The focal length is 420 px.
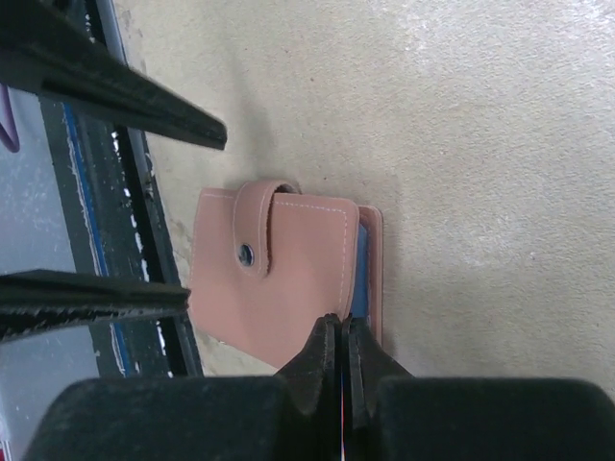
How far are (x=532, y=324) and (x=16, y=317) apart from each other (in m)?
0.143

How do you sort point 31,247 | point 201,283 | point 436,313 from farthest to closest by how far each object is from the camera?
point 31,247 → point 201,283 → point 436,313

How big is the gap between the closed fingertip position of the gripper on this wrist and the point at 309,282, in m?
0.024

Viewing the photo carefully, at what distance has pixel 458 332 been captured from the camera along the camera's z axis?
0.137m

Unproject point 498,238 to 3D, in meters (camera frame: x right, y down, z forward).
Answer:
(0.059, 0.003, 0.124)

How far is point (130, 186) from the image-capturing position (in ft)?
0.974

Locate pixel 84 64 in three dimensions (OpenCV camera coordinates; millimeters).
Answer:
(-59, -44, 117)

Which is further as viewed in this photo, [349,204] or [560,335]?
[349,204]

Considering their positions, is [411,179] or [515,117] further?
[411,179]

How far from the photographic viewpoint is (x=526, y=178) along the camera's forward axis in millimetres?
117

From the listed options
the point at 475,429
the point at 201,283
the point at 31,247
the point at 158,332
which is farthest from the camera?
the point at 31,247

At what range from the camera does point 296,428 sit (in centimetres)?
4.4

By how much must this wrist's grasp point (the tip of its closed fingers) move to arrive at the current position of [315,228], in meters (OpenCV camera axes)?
(-0.009, -0.038, 0.008)

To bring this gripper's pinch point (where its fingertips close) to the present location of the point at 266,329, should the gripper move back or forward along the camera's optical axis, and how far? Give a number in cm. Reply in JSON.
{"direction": "forward", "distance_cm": 3.1}

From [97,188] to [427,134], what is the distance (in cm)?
27.0

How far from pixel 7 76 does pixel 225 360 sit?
0.169 meters

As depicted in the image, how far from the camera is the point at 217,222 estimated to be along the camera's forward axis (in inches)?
7.64

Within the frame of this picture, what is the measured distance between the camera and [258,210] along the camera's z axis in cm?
16.7

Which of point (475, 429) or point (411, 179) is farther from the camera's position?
point (411, 179)

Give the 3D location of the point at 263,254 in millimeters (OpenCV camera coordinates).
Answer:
(-17, 10, 168)

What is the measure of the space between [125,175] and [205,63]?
0.115 meters

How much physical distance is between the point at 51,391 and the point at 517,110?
0.511 meters

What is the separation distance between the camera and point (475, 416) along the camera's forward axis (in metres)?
0.030

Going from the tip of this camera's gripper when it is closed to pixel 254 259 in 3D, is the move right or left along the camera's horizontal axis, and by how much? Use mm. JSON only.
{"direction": "left", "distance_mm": 34}

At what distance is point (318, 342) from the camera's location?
0.112 meters

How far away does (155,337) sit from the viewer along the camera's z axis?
290mm

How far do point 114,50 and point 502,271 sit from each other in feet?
0.928
